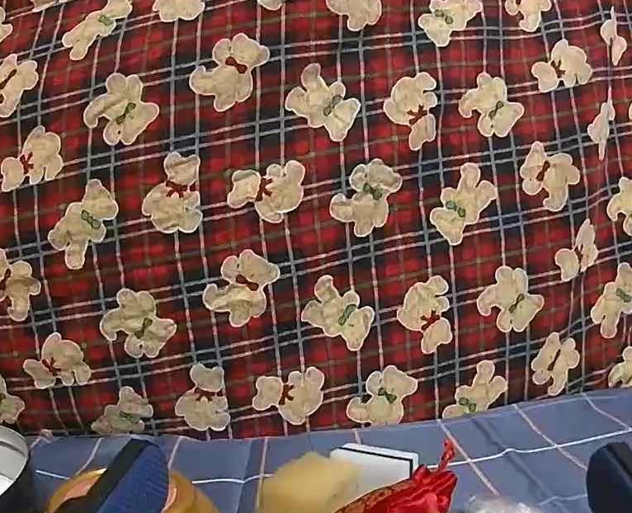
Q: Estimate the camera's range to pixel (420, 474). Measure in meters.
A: 0.264
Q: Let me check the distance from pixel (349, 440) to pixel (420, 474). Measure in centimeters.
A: 21.8
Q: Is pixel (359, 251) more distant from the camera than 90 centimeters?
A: no
